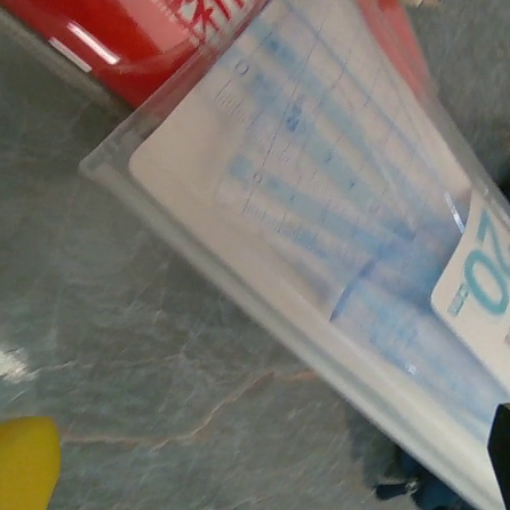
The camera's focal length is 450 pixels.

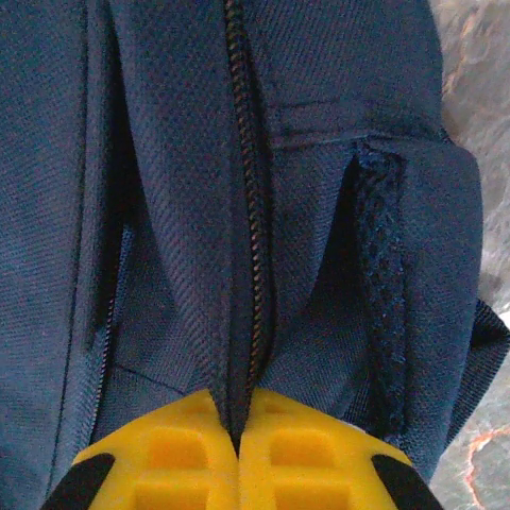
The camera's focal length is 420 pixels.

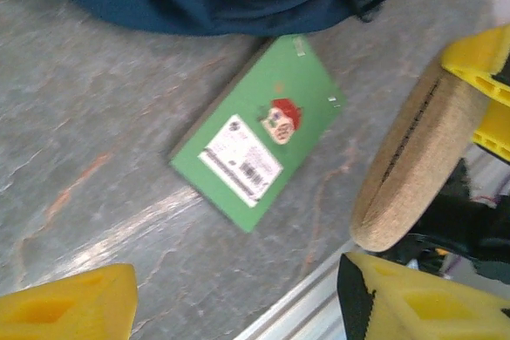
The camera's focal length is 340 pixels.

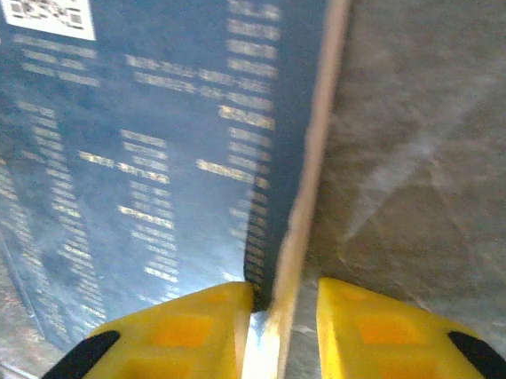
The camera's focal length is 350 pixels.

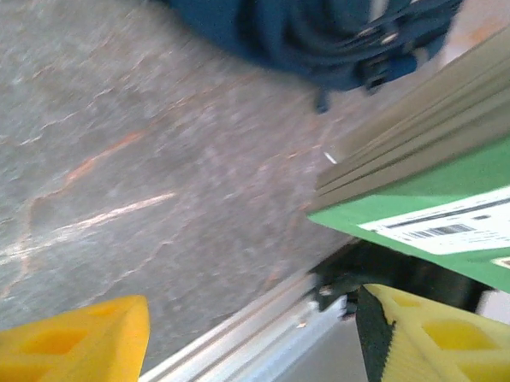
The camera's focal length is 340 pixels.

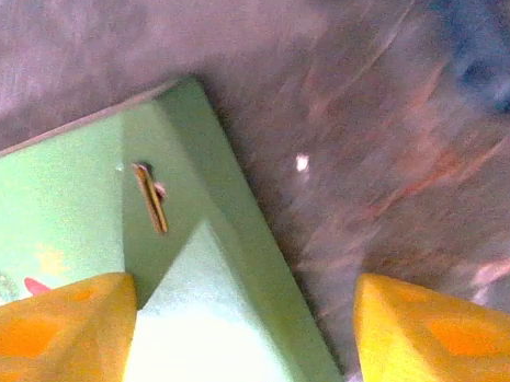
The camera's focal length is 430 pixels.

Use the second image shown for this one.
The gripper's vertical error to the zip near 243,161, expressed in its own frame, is 2.0 inches up.
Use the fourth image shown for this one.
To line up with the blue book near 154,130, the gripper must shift left.
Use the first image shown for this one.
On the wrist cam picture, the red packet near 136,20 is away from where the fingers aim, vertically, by 3.0 inches up.
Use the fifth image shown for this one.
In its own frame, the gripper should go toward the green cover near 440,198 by 2.0 inches right and 1.1 inches up.
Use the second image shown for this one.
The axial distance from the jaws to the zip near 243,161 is 0.7 inches.
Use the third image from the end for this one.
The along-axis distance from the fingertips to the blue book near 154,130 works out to 0.6 inches.
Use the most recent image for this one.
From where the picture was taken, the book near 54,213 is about 3.7 inches away.
